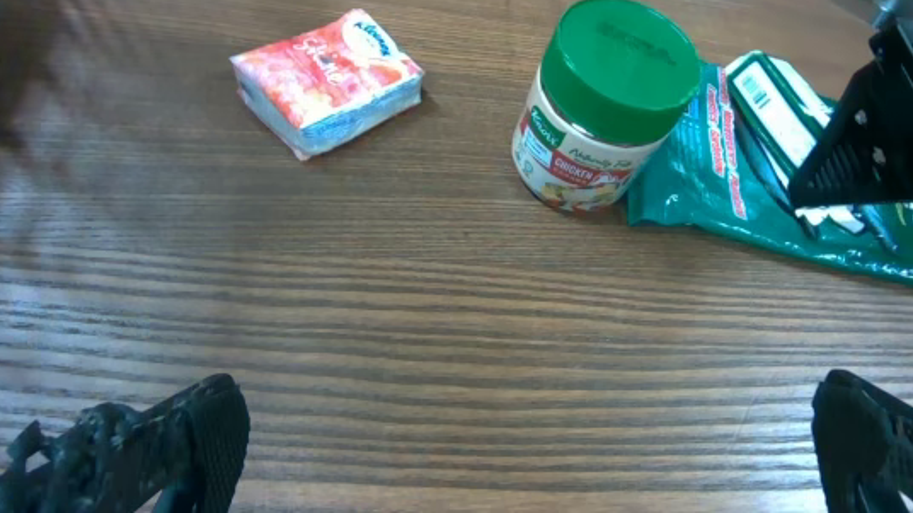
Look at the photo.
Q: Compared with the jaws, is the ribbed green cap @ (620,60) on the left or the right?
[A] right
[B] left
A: [A] right
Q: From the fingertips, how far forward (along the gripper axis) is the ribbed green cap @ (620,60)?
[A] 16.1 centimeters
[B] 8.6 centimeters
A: [A] 16.1 centimeters
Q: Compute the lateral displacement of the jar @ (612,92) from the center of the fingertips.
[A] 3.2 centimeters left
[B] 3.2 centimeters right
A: [B] 3.2 centimeters right
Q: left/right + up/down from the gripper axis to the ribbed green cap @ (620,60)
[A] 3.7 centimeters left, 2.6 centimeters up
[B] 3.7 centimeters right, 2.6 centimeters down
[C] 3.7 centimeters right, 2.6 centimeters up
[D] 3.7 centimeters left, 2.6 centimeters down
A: [C] 3.7 centimeters right, 2.6 centimeters up
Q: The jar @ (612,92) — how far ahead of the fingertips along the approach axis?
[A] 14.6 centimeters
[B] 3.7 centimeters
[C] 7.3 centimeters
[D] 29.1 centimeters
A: [A] 14.6 centimeters
